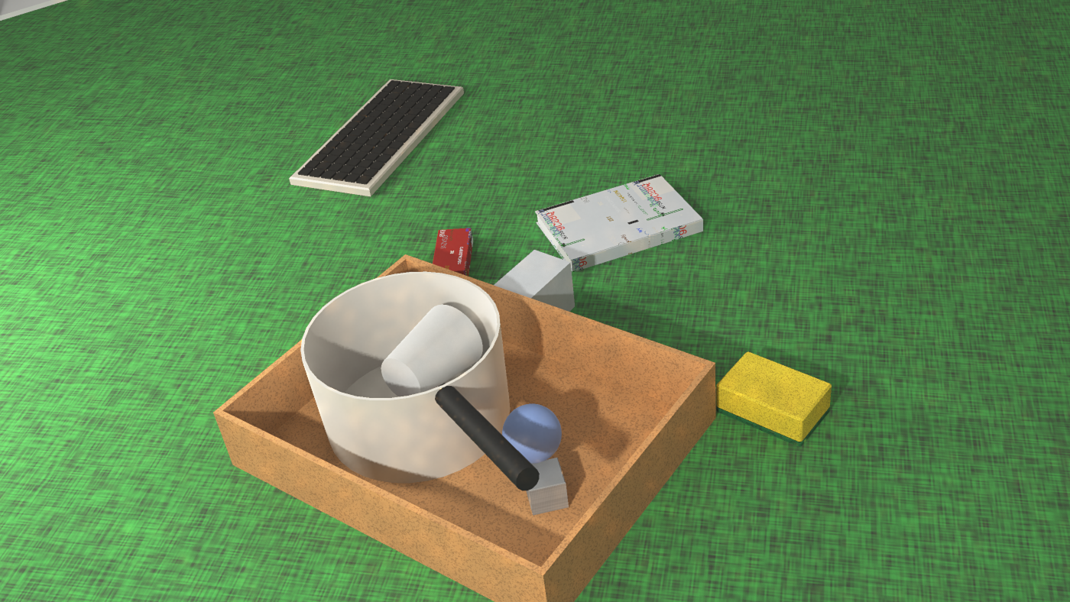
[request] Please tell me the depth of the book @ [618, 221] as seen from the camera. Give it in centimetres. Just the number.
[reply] 143.6
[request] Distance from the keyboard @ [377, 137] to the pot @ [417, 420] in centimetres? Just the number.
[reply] 69.1
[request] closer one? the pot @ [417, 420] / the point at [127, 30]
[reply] pot @ [417, 420]
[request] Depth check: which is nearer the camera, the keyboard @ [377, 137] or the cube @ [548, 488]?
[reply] cube
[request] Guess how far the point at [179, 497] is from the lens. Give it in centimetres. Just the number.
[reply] 115.9
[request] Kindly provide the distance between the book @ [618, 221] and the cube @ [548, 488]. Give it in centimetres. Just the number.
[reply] 46.5
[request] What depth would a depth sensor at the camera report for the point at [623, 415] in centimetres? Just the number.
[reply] 118.4
